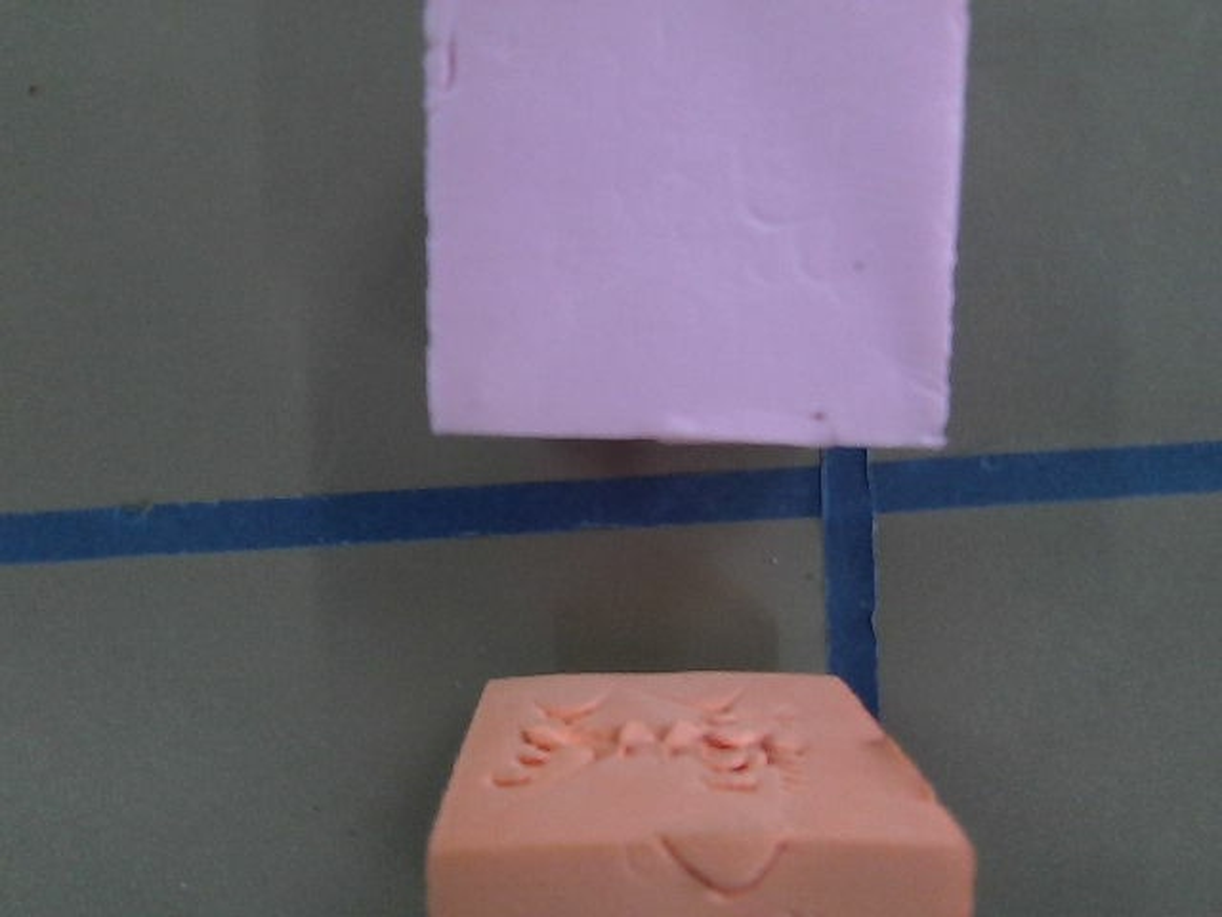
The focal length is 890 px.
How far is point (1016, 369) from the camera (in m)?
0.165
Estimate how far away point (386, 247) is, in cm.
16.1
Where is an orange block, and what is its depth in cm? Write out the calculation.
Pixel: (697, 805)
Edge pixels: (445, 794), (936, 794)
Span in pixels = 936 - 445 = 491 px
Real span ≈ 6.3 cm
Depth = focal length × real span / span in pixels = 890 × 6.3 / 491 = 11.4 cm
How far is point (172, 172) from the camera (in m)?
0.160
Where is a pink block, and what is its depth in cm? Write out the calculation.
Pixel: (688, 213)
Edge pixels: (430, 222), (955, 222)
Span in pixels = 955 - 430 = 525 px
Real span ≈ 6.1 cm
Depth = focal length × real span / span in pixels = 890 × 6.1 / 525 = 10.3 cm
